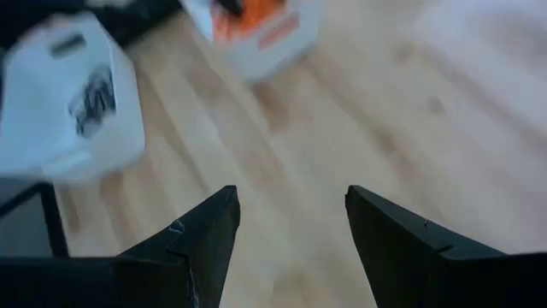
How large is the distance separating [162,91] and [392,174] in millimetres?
320

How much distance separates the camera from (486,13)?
1.063 feet

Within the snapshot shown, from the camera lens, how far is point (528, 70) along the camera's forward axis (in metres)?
0.289

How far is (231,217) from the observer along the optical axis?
92 mm

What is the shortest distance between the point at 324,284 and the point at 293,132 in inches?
6.44

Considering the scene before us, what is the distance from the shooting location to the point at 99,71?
0.431 meters

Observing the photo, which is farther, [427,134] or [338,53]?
[338,53]

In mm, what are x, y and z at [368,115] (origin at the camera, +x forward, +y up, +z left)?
(312, 43, -108)

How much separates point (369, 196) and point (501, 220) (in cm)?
23.5

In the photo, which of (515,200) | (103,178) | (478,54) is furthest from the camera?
(103,178)

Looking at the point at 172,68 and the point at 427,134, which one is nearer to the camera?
the point at 427,134

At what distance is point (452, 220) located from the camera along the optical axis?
0.840 feet

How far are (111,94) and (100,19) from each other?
0.113 metres

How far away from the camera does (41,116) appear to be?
1.239 ft

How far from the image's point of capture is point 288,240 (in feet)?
0.928

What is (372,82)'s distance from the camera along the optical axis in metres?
0.326

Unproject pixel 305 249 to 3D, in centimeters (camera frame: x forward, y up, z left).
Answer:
(27.6, -9.6, -3.3)
